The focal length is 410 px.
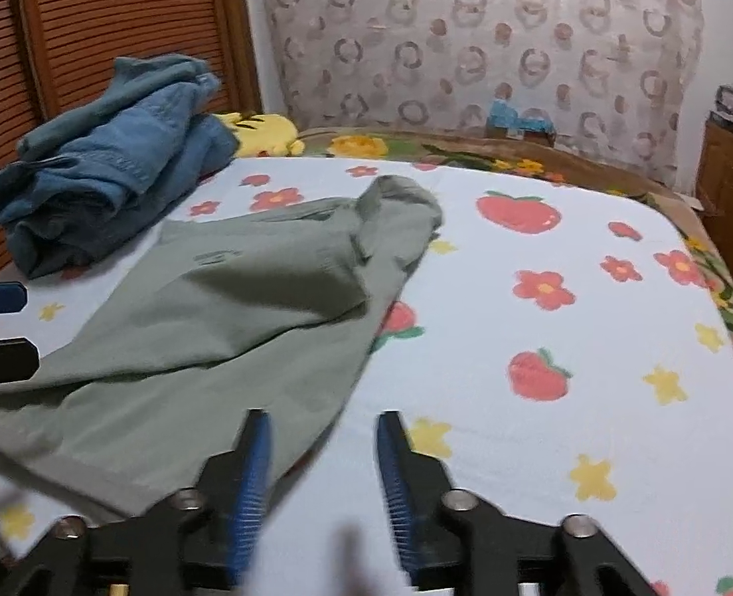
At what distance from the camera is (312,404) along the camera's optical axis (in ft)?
0.563

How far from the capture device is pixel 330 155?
1228 mm

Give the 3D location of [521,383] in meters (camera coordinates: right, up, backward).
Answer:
(0.074, -0.039, -0.185)

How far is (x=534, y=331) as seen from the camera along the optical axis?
21.2 centimetres

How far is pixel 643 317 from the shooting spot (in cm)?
21.5

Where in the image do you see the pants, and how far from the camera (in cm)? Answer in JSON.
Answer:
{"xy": [220, 331], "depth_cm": 20.0}

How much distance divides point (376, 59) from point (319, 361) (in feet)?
6.668

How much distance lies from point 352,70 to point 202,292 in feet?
6.721

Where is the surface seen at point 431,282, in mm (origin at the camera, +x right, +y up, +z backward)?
(39, 10, -251)

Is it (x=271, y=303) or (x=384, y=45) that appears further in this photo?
(x=384, y=45)

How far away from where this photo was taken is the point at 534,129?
1635mm

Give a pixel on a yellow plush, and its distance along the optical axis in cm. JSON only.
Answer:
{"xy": [267, 131], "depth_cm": 113.7}

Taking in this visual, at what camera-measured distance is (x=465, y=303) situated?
0.233m

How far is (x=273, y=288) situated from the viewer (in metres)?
0.205

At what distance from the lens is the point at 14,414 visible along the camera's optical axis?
0.145 metres

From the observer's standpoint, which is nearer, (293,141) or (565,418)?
(565,418)

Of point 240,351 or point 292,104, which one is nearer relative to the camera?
point 240,351

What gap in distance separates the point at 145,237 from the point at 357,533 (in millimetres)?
310

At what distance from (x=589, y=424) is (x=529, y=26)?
1.934 metres
